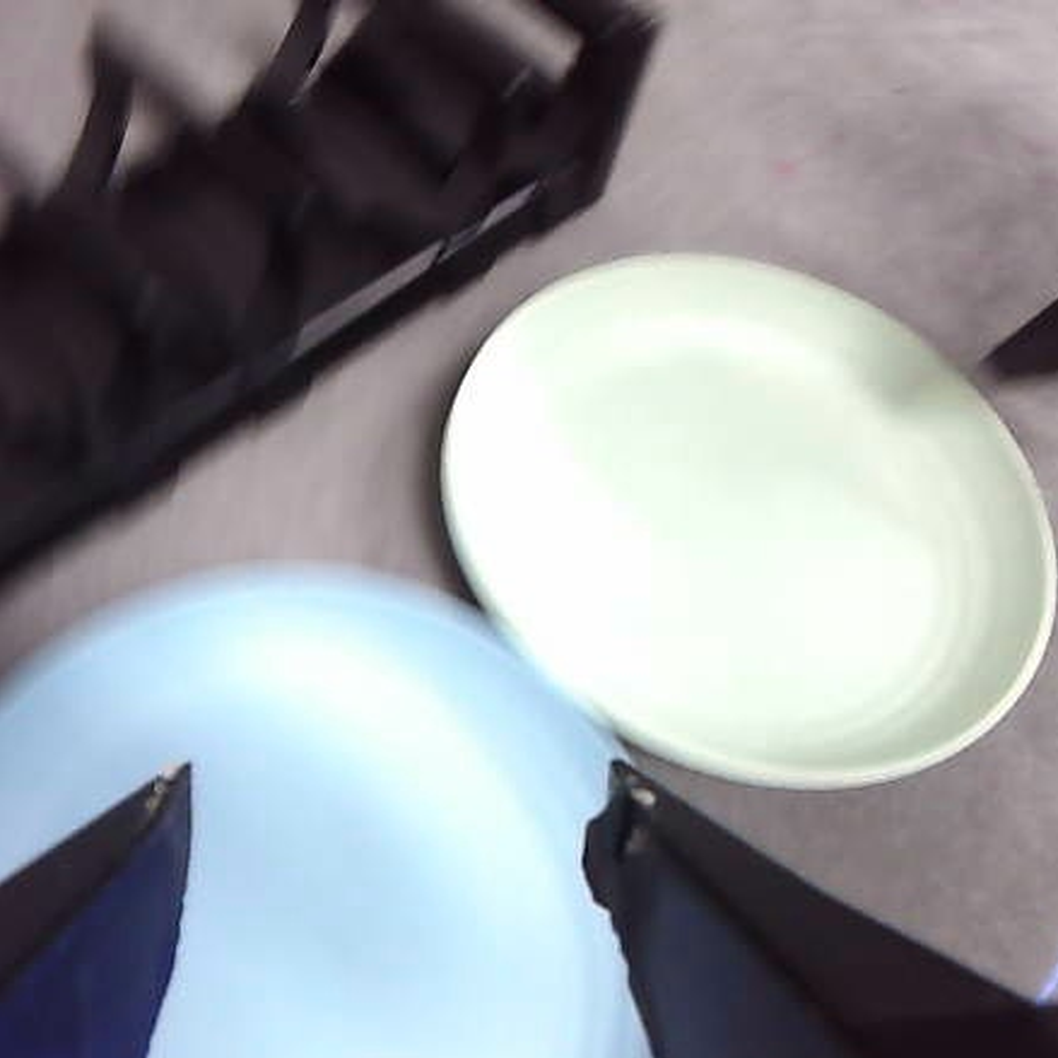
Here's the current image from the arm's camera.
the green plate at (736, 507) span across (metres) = 0.20
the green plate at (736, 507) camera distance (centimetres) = 38
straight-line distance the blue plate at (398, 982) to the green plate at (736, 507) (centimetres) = 20
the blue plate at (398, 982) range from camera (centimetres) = 29
